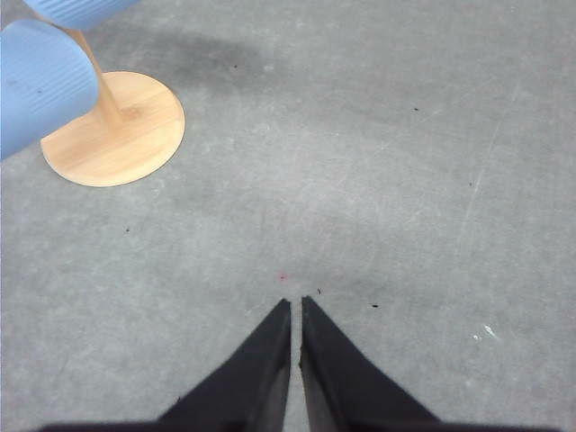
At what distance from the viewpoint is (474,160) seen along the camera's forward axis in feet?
1.493

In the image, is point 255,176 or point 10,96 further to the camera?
point 255,176

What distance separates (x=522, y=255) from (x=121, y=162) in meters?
0.415

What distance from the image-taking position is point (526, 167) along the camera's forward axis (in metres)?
0.453

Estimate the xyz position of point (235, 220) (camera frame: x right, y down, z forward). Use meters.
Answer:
(-0.061, 0.005, 0.409)

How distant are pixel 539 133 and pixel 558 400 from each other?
0.290 meters

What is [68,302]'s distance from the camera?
36.5 centimetres

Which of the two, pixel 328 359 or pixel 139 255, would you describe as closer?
pixel 328 359

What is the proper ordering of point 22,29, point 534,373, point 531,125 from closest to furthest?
point 22,29, point 534,373, point 531,125

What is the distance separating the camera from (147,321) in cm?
36.1

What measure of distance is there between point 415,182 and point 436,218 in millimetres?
46

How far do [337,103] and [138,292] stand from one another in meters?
0.303

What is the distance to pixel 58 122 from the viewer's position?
303 millimetres

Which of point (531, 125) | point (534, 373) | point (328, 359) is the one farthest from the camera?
point (531, 125)

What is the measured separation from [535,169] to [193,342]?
1.312 ft

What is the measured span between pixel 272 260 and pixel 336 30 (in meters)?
0.333

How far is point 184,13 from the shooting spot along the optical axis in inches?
21.28

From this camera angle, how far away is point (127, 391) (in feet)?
1.098

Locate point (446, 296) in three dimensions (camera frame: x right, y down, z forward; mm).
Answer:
(142, 77, 383)

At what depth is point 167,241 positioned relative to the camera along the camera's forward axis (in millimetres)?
395

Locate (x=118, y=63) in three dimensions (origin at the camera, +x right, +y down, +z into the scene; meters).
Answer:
(-0.215, -0.184, 0.496)

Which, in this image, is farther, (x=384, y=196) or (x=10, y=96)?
(x=384, y=196)

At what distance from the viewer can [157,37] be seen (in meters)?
0.519
